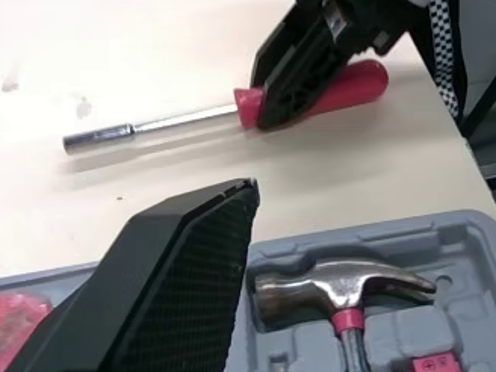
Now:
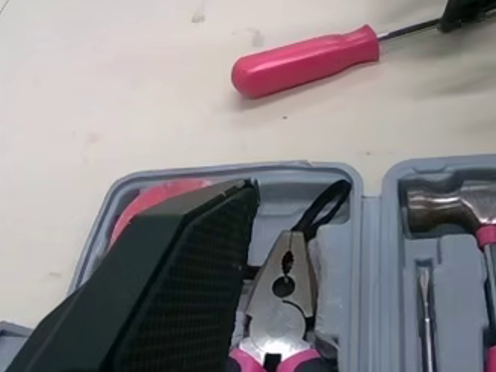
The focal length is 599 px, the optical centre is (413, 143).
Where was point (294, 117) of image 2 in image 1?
[127, 199]
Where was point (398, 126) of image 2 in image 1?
hidden
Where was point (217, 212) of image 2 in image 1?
on the gripper
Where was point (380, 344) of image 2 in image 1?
out of view
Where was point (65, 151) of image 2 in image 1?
out of view
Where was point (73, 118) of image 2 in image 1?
out of view
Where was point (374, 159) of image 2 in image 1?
hidden
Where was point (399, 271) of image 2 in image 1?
out of view
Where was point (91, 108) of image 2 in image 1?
out of view
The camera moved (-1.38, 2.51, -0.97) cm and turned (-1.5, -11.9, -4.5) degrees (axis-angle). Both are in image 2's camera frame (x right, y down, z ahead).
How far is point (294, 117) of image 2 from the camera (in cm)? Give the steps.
Match in image 1: (127, 199)
Lens distortion: small
Corrected for the turn = (127, 199) rotated by (1.5, 11.9, 4.5) degrees = (265, 163)
Shift in y = 163 - 117 = 46 px
Pixels from centre = 163 - 143 = 20 px
Depth = (focal length * move down - pixels from centre * move ahead) / shift = (599 * 2.51 - 20 * (-0.97)) / 46 = (1503.49 - (-19.4)) / 46 = 1522.89 / 46 = 33.1 cm
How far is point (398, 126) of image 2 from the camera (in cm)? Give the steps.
Match in image 1: hidden, so can't triangulate
Estimated depth ≈ 31.1 cm
